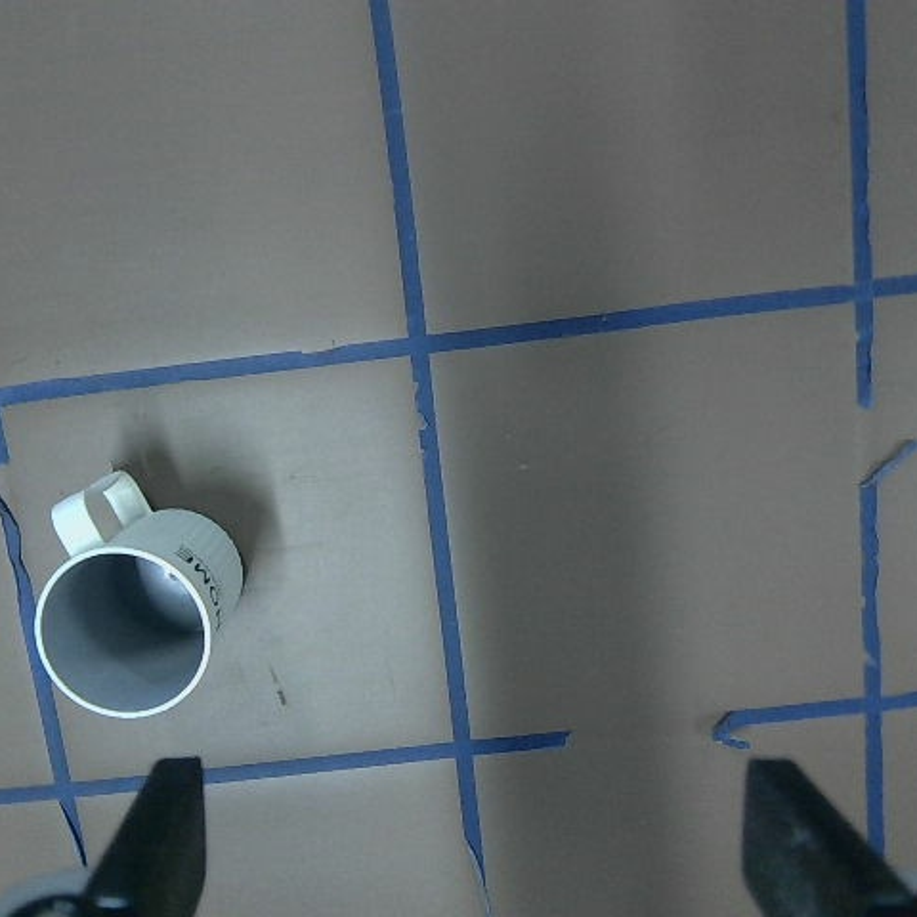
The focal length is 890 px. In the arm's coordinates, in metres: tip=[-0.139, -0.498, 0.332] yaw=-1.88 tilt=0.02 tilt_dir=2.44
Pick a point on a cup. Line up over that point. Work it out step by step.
Cup: pixel (146, 591)
Where the gripper would land: (429, 486)
Gap right in the image ≈ -0.164 m
Gap up in the image ≈ -0.058 m
Image right, in the arm's axes = (cos(yaw), sin(yaw)) = (cos(-1.88), sin(-1.88)) = (-0.304, -0.953)
Image up, in the arm's axes = (-sin(yaw), cos(yaw)) = (0.953, -0.304)
Move = gap right * image right + gap up * image up = -0.164 * (-0.304, -0.953) + (-0.058) * (0.953, -0.304) = (-0.005, 0.174) m
Goal = tip + move = (-0.139, -0.498) + (-0.005, 0.174) = (-0.144, -0.324) m
Distance to move = sqrt((-0.005)^2 + 0.174^2) = 0.174 m
Lined up before moving (within 0.02 m)? 0.174 >= 0.02, so no
